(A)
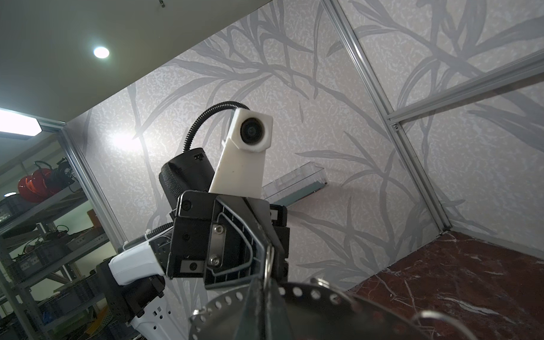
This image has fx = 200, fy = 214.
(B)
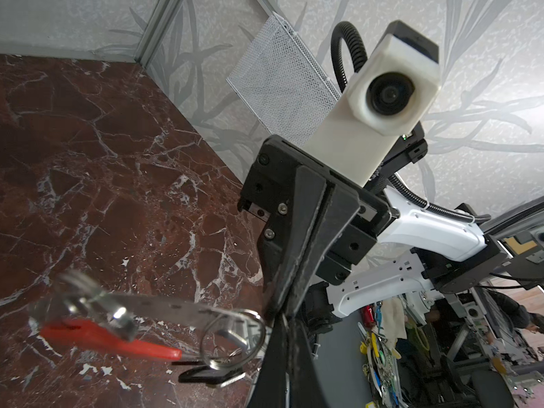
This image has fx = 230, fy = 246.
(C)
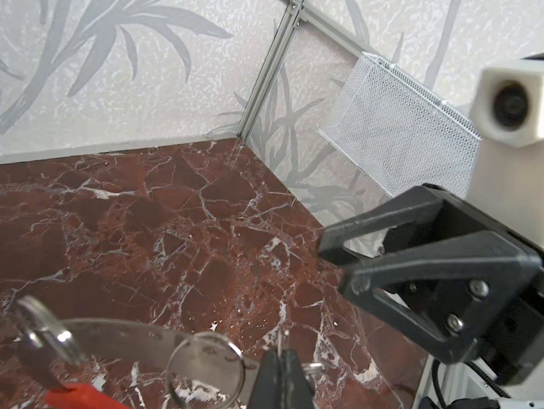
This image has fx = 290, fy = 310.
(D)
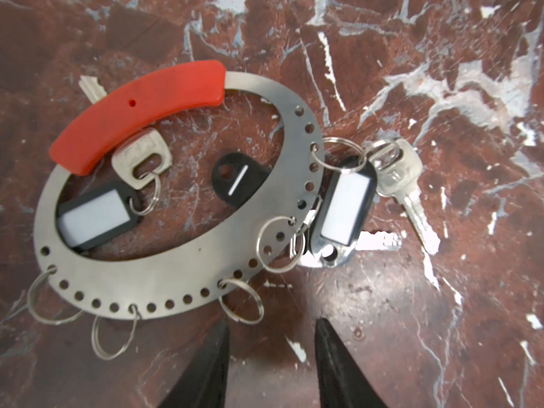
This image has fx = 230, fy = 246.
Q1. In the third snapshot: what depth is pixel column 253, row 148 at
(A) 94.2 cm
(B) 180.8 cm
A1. (A)

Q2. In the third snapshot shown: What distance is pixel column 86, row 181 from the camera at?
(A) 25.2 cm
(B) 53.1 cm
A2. (B)

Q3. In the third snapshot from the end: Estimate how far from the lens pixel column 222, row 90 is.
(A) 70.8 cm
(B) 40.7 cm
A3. (A)

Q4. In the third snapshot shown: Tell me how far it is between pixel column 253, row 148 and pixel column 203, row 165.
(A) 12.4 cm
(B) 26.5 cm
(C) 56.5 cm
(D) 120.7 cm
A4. (B)

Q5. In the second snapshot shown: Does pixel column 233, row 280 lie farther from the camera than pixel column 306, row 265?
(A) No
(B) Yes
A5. (B)

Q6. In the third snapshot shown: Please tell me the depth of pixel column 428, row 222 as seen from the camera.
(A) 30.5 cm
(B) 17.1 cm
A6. (B)

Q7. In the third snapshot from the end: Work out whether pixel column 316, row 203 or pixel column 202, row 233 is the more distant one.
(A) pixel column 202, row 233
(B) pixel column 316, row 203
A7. (A)

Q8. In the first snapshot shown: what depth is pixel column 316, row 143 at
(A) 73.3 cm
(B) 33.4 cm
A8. (A)

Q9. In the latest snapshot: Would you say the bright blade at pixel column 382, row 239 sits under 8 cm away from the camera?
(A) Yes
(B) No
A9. (B)

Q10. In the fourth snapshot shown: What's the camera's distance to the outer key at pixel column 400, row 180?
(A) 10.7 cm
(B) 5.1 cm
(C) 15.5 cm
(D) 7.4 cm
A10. (A)

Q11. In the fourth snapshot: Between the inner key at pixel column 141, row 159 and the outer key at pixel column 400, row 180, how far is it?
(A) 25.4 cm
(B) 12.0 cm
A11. (B)

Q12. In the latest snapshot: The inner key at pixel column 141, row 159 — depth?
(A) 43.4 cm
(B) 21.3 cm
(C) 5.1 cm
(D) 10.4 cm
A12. (D)

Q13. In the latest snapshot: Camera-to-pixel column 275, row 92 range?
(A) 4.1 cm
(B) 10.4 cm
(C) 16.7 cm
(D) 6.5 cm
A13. (B)

